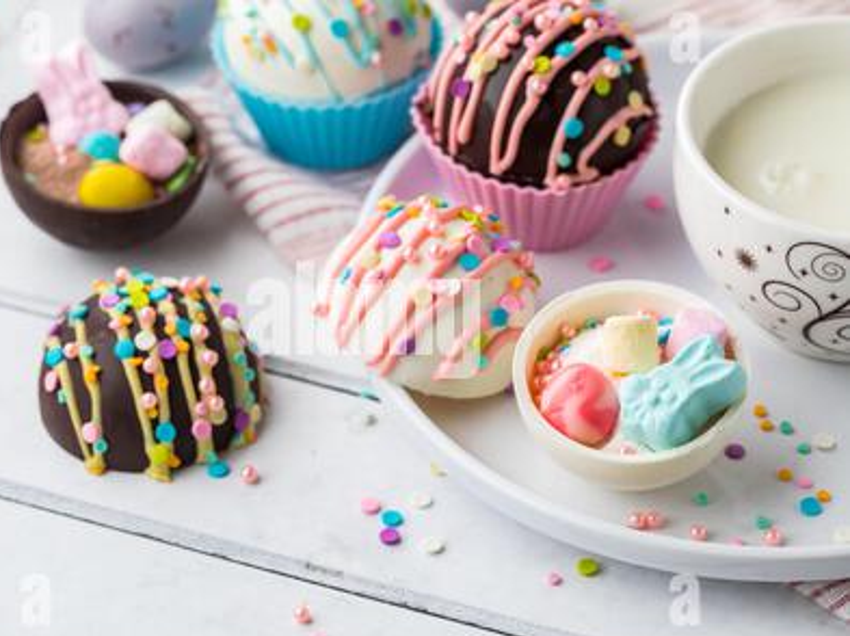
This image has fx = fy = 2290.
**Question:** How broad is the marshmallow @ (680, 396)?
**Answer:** 2.0 cm

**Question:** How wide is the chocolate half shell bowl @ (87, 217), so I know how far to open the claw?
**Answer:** 6.0 cm

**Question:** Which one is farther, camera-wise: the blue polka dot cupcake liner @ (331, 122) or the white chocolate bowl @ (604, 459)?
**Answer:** the blue polka dot cupcake liner

